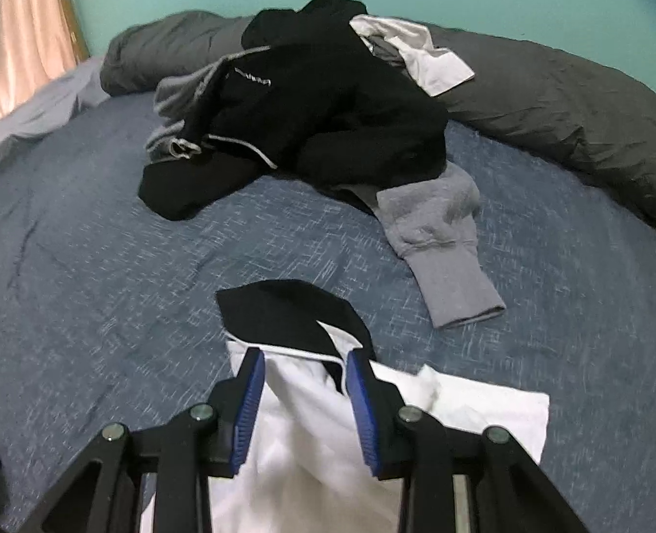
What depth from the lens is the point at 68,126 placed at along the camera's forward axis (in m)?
0.621

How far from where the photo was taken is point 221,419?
2.88 inches

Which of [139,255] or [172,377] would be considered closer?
[172,377]

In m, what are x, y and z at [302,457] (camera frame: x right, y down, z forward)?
(-0.013, 0.109, 0.146)

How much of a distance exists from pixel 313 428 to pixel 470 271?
0.669ft

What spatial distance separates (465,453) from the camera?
2.52 inches

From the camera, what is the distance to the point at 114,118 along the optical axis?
0.585 meters

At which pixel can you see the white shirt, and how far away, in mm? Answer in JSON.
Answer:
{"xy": [306, 442], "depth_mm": 147}

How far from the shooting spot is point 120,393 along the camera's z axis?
0.593 feet

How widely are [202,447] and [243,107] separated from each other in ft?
1.190

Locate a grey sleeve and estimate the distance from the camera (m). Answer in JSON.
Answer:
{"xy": [443, 257], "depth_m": 0.265}

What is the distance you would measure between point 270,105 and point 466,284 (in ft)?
0.949

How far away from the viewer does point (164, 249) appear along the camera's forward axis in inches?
11.15

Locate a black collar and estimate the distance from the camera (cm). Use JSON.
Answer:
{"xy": [286, 315], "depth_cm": 15.7}

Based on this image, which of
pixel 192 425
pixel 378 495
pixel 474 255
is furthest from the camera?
pixel 474 255

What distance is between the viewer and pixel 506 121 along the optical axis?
1.391ft

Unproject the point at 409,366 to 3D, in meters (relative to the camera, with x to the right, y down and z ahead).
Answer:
(0.062, 0.074, 0.210)

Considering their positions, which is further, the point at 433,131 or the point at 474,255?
the point at 433,131

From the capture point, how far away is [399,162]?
289mm

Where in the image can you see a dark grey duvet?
[573, 107]

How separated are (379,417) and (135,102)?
0.966m
